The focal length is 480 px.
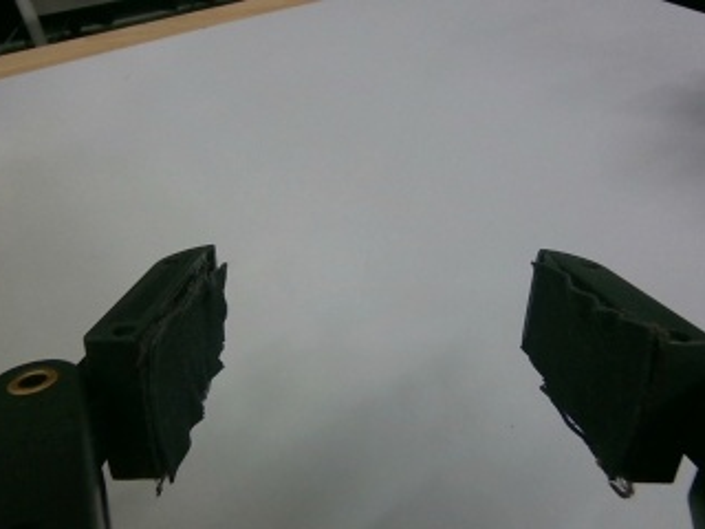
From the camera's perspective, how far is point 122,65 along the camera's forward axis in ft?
1.182

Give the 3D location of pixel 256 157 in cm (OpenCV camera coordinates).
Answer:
(-5.7, -6.4, 28.3)

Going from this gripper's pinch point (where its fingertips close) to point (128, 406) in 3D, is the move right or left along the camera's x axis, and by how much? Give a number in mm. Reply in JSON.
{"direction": "left", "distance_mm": 37}

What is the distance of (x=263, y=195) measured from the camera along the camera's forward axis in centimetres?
25.9

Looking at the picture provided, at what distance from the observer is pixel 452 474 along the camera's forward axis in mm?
163

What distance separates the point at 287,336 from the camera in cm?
19.8

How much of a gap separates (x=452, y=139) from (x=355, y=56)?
0.429ft

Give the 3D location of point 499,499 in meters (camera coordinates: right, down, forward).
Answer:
(0.048, 0.077, 0.158)

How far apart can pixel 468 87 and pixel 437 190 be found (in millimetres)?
126

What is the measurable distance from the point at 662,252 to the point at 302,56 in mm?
283

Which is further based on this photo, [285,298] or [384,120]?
[384,120]

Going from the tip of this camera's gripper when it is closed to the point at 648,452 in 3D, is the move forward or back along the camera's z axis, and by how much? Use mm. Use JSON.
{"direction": "back", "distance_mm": 39}

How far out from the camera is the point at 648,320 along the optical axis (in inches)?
2.92

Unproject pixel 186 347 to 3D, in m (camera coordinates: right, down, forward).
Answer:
(-0.029, 0.014, 0.081)

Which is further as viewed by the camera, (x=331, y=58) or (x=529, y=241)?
(x=331, y=58)

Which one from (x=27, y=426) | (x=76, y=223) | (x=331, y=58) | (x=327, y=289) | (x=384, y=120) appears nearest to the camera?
(x=27, y=426)

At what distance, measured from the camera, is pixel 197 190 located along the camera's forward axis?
10.23 inches

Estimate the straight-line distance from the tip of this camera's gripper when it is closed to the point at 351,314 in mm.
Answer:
94

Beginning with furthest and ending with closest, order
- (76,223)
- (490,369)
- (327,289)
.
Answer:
(76,223)
(327,289)
(490,369)

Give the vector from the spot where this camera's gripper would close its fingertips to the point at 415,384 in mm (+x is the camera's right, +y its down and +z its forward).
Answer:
(20, 39, 71)

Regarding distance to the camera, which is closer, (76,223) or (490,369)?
(490,369)

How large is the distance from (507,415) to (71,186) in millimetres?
249

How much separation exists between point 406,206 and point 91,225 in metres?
0.164

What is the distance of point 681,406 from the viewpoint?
0.072 metres

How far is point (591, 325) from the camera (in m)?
0.082

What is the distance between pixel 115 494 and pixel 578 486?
6.03 inches

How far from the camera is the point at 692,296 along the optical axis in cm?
22.2
